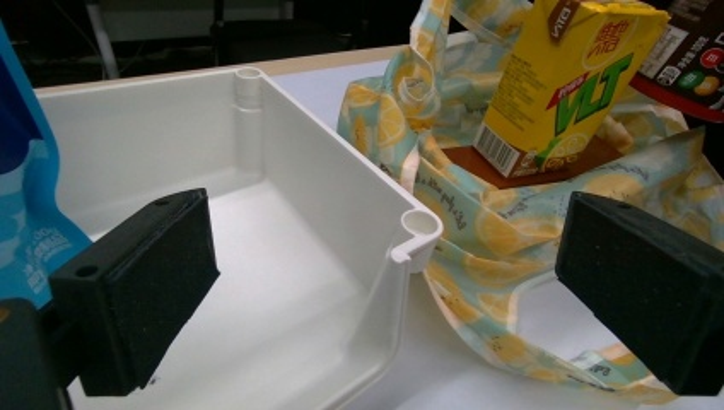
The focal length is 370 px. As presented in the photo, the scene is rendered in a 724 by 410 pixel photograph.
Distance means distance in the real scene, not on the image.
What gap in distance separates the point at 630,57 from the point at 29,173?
0.317 m

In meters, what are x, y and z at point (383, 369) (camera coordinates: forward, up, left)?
(0.172, -0.076, -0.010)

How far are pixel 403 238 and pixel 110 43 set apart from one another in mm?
1675

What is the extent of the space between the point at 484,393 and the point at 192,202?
0.185 metres

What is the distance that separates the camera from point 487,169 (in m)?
0.255

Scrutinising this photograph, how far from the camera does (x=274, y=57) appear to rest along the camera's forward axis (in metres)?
1.063

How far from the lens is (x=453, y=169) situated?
22.6 cm

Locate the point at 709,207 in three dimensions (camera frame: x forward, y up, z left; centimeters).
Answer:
(28.1, -0.2, -26.5)

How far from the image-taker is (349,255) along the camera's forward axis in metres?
0.230

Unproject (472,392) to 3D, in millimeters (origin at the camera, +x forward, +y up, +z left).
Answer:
(195, -99, -58)

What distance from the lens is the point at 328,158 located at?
219 millimetres

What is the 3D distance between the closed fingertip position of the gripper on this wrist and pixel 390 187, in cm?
7.2

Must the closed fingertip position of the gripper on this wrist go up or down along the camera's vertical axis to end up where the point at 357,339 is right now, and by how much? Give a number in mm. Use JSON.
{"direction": "down", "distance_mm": 62}

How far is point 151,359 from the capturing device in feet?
0.220

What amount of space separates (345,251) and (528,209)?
110 mm

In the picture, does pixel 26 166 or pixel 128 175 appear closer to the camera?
pixel 26 166

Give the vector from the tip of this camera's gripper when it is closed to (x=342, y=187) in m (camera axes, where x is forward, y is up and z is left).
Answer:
(0.102, 0.018, 0.021)

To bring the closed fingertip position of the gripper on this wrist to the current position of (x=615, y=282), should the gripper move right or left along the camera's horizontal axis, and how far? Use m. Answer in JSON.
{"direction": "right", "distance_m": 0.043}

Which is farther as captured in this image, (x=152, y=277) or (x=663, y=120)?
(x=663, y=120)

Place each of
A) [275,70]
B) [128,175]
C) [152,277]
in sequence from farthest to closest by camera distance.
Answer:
[275,70] → [128,175] → [152,277]

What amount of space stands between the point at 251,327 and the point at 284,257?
53 mm

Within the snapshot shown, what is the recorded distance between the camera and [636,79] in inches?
9.03

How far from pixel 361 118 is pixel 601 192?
0.474ft

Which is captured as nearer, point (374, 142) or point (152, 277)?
point (152, 277)

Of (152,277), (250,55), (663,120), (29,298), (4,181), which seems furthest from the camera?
(250,55)

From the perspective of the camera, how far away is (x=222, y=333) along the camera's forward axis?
7.82 inches

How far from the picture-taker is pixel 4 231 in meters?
0.160
